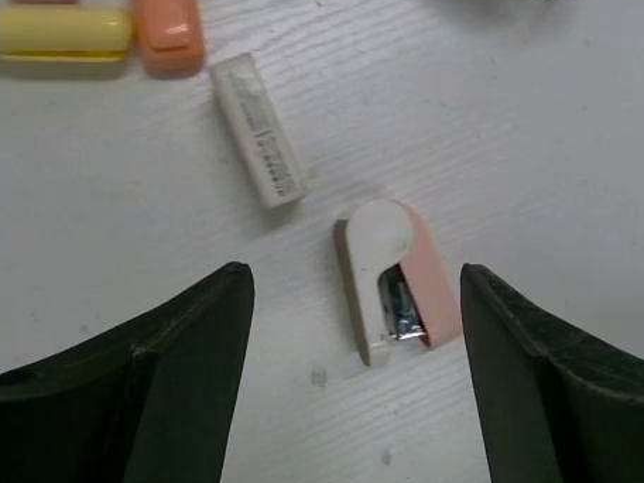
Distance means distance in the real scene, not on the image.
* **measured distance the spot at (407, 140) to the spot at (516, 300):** 13.7 centimeters
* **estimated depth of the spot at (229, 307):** 13.0 centimeters
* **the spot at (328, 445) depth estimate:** 23.5 centimeters
